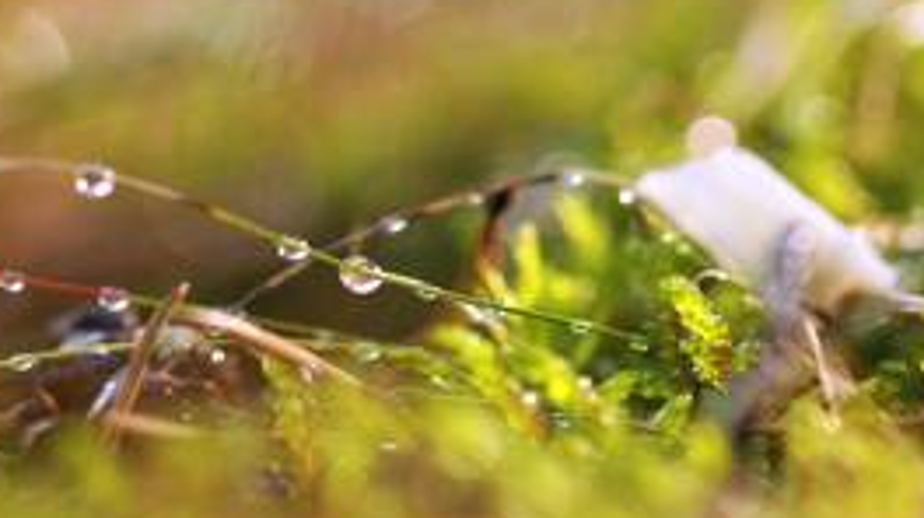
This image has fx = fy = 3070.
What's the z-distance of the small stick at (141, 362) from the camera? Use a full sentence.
From the lens, the small stick at (141, 362) is about 26.5 cm away.
